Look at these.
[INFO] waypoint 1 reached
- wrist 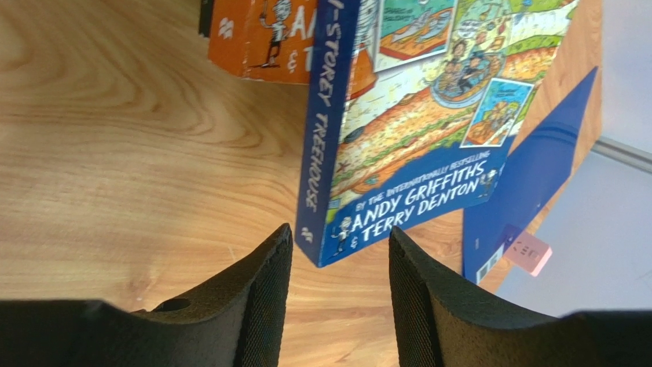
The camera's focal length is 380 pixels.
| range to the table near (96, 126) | 14.8 cm |
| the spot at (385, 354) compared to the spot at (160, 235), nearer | the spot at (160, 235) |
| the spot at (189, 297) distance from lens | 8.0 cm |
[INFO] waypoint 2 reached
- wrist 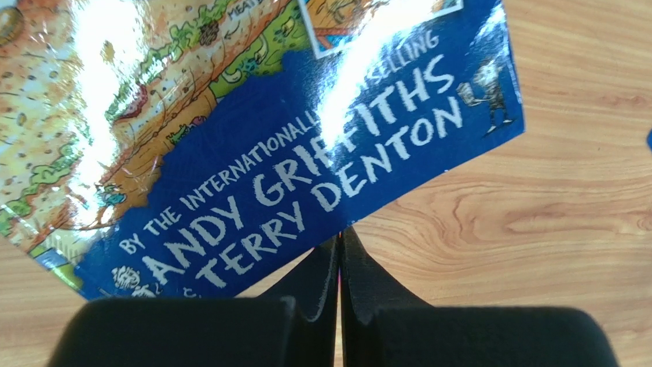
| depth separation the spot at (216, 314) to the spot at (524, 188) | 18.5 cm |
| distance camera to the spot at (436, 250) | 21.6 cm |
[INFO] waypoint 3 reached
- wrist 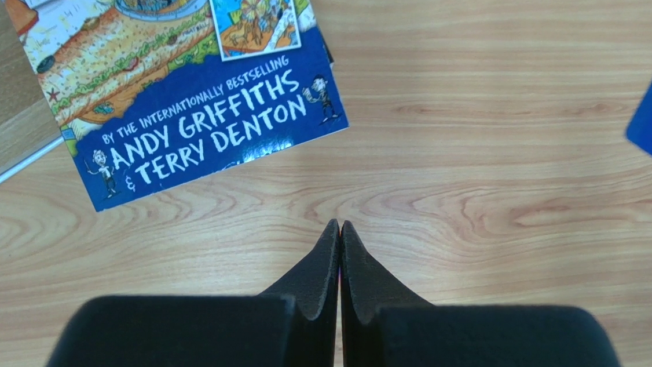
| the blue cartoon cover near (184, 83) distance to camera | 17.9 cm |
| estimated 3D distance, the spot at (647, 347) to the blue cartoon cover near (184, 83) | 40.9 cm |
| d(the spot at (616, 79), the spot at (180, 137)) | 31.6 cm |
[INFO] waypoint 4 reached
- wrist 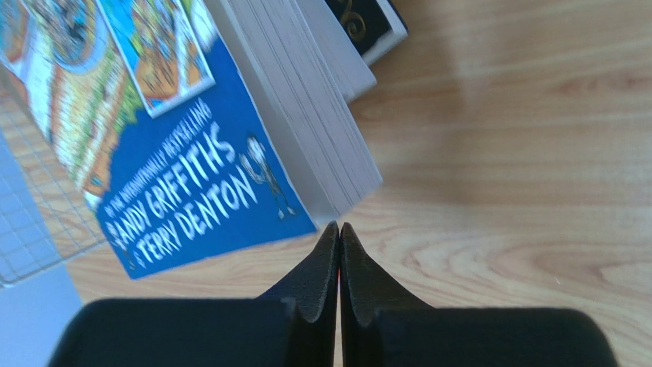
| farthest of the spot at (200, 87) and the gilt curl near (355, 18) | the gilt curl near (355, 18) |
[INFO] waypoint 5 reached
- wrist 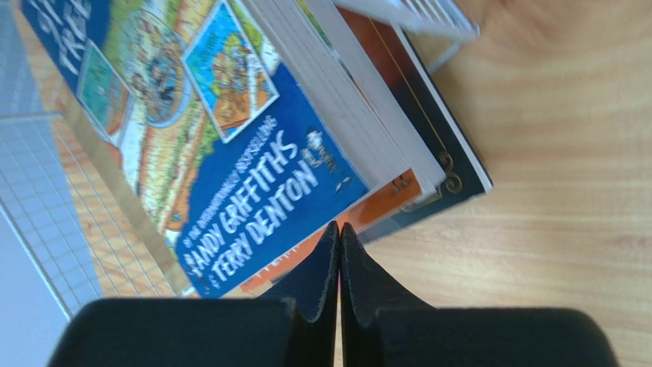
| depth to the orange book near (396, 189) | 17.1 cm |
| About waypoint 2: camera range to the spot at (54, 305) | 16.5 cm |
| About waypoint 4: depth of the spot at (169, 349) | 3.2 cm |
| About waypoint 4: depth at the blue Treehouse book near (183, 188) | 12.4 cm |
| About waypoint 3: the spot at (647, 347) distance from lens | 30.6 cm |
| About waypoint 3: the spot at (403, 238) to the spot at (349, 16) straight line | 16.1 cm |
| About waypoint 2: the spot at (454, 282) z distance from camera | 23.0 cm |
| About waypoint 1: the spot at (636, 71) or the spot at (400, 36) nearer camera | the spot at (400, 36) |
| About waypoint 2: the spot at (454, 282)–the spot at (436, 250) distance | 3.1 cm |
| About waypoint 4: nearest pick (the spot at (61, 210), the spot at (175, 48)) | the spot at (175, 48) |
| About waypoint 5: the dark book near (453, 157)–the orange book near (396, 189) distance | 3.1 cm |
